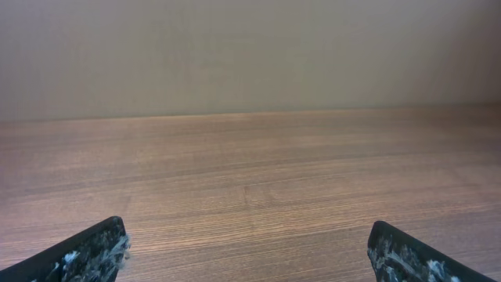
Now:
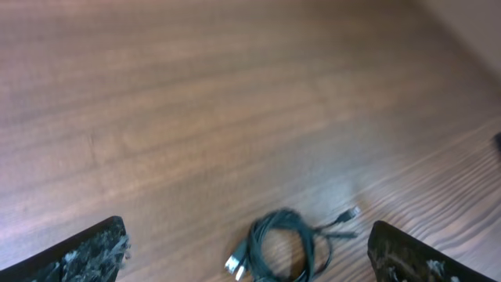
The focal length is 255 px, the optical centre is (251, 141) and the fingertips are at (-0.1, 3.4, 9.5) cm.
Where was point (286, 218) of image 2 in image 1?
out of view
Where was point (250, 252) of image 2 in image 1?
out of view
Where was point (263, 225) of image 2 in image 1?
out of view
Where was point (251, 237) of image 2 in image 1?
out of view
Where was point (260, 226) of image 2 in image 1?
out of view
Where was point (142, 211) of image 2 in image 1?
[289, 252]
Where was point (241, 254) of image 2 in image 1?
out of view
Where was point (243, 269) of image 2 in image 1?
out of view
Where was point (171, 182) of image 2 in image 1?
[315, 232]
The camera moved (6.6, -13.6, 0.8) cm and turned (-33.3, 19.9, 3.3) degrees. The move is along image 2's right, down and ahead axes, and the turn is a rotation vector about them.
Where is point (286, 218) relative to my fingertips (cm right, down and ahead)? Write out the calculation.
In image 1: out of view, so can't triangulate
Estimated depth ≈ 33.0 cm
Right of the camera ≈ 4.7 cm
Down from the camera ≈ 9.9 cm
Offset = (right, down, depth) − fingertips = (4.7, 9.9, 33.0) − (-0.1, 3.4, 9.5) = (4.8, 6.5, 23.5) cm
If I closed now, would that point be between the fingertips? no
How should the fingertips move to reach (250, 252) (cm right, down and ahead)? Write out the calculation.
In image 1: out of view, so can't triangulate
Estimated depth ≈ 30.0 cm
Right of the camera = (x − centre x) × depth / focal length = (250 − 251) × 30.0 / 255 = -0.1 cm
Down from the camera = (y − centre y) × depth / focal length = (252 − 141) × 30.0 / 255 = 13.1 cm
Offset = (right, down, depth) − fingertips = (-0.1, 13.1, 30.0) − (-0.1, 3.4, 9.5) = (0.0, 9.7, 20.5) cm
If I closed now, would that point be between the fingertips? no
